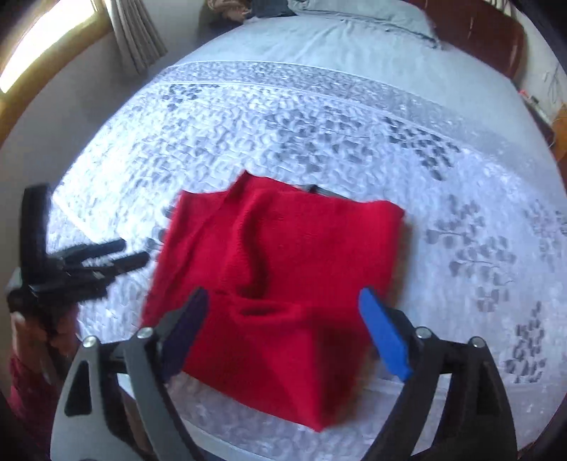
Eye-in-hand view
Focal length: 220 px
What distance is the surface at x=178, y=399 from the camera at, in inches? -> Around 7.4in.
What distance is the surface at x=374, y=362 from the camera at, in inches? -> Around 8.0in.
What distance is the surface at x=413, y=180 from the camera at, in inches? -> Around 12.8in.
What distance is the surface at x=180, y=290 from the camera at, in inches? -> Around 9.4in.
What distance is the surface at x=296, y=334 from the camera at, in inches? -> Around 8.0in.
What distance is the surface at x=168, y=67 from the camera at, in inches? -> Around 23.4in.
